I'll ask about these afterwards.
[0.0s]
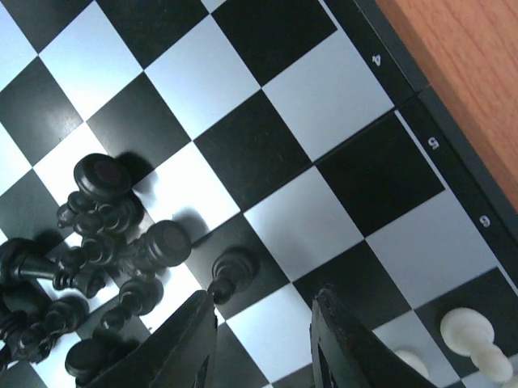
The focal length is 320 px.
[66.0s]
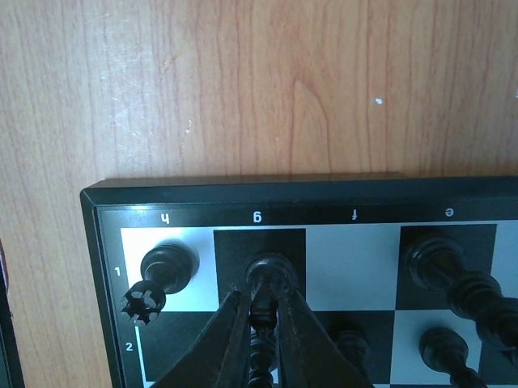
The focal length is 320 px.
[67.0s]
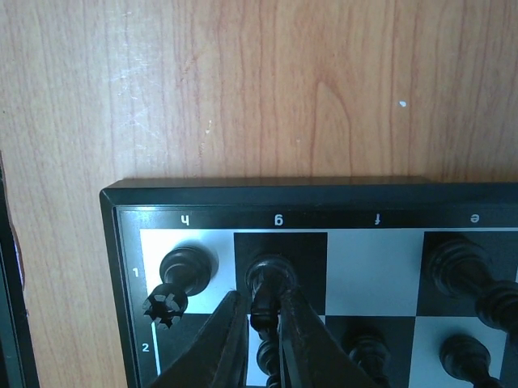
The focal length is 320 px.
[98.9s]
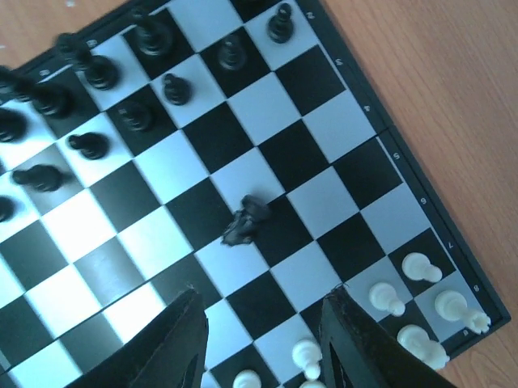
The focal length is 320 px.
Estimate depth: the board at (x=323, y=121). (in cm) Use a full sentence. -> From the lens, the board at (x=323, y=121) is about 18.5 centimeters away.
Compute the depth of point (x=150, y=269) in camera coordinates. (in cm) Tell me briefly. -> The distance between the lens and point (x=150, y=269) is 18.3 centimeters.
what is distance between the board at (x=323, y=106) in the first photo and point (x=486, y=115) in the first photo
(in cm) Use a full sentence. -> From the board at (x=323, y=106) in the first photo to point (x=486, y=115) in the first photo it is 6.1 centimeters.
